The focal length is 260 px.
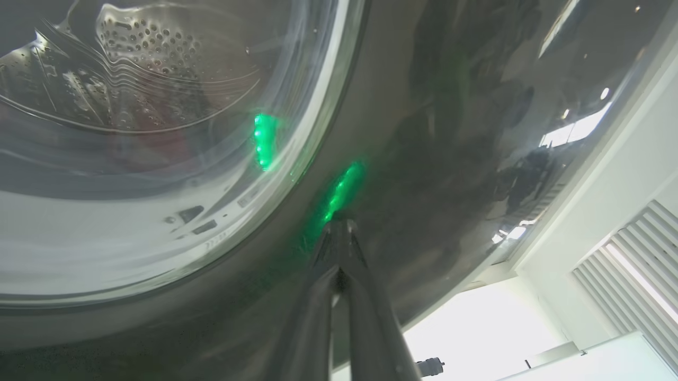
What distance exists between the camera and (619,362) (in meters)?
1.116

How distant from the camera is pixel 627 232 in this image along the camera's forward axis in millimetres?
1881
